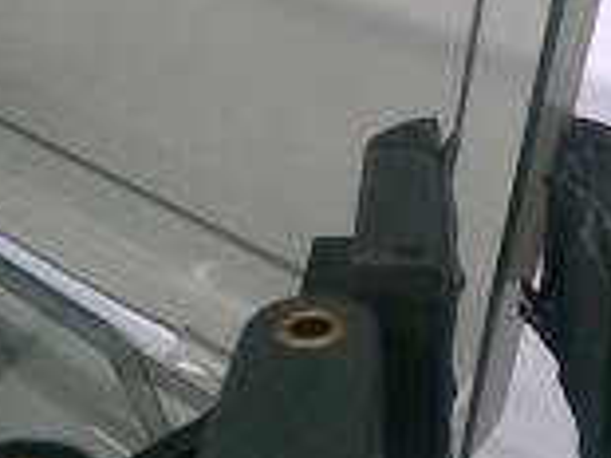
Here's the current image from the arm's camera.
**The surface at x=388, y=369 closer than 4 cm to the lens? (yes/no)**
No.

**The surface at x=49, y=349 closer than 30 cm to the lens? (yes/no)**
Yes.

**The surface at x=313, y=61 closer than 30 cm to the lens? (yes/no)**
Yes.

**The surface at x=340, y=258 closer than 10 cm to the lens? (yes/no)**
Yes.

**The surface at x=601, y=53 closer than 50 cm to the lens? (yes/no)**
Yes.

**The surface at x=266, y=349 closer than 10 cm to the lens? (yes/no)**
Yes.

